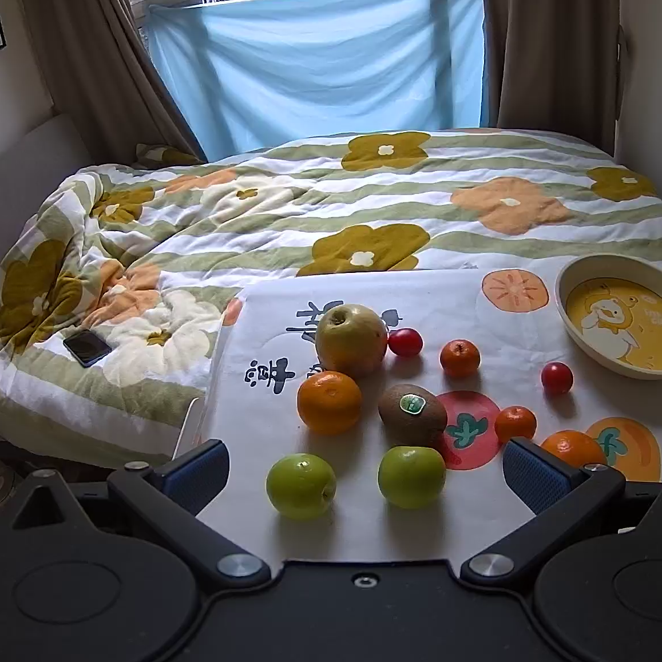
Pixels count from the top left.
Prompt: In camera depth, does carrying the phone to the bowl located at (622, 322) take it farther from the lens or closer to the lens?
A: closer B: farther
Response: A

Prompt: Using the green apple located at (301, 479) as the anchor, say whether the bowl located at (622, 322) is right or left of it in the image.
A: right B: left
Response: A

Prompt: To put the phone at the green apple, which way in the frame must it move? Choose up or down.
A: up B: down
Response: B

Prompt: Is the width of the green apple small enough for fingers that open to 11 centimetres?
A: Yes B: No
Response: A

Prompt: Horizontally, relative to the phone, is the green apple left or right in the picture?
A: left B: right
Response: B

